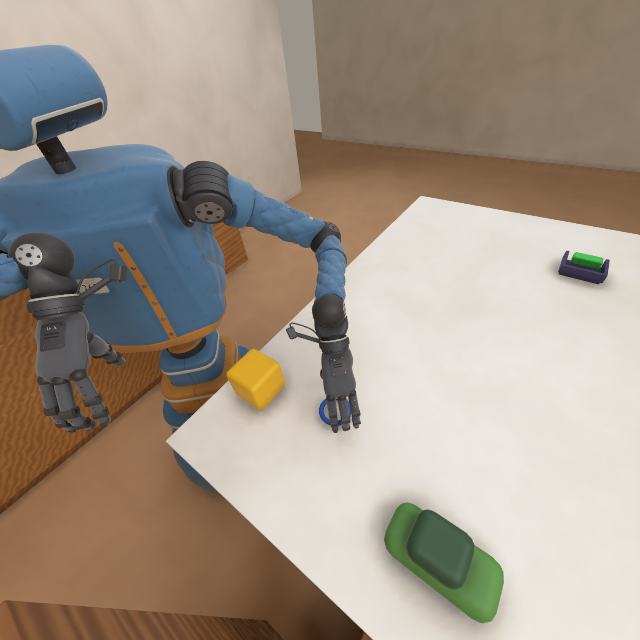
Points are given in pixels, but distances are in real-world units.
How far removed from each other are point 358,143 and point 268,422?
5065 mm

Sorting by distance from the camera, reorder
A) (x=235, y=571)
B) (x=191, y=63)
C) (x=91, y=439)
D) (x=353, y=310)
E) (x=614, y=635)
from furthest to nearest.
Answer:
(x=191, y=63) → (x=91, y=439) → (x=235, y=571) → (x=353, y=310) → (x=614, y=635)

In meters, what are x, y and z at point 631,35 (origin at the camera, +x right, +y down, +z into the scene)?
(2.760, -2.521, 2.708)

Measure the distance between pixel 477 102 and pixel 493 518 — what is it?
14.807ft

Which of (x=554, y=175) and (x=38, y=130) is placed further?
(x=554, y=175)

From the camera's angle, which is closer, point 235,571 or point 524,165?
point 235,571

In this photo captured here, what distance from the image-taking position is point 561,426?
26.33 inches

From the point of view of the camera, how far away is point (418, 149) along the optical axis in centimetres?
431.2

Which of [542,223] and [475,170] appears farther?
[475,170]

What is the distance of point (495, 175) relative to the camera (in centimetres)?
346.1

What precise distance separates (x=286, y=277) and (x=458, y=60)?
11.067 feet

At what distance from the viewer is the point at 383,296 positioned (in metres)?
1.02

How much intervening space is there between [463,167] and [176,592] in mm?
4468

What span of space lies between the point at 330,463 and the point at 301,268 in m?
2.00

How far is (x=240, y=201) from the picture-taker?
667mm

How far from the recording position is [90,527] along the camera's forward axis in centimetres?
130.3

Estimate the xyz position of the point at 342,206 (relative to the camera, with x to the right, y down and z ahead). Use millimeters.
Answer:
(240, -1208, 3254)

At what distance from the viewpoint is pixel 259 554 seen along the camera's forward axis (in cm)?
118.4

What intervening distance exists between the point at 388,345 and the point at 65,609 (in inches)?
29.77

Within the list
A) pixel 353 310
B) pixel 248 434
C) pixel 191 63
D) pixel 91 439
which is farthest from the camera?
pixel 191 63

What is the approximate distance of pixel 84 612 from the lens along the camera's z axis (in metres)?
0.30

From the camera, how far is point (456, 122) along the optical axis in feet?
12.67

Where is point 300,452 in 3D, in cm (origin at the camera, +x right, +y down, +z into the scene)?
(-4.3, 29.5, 68.0)
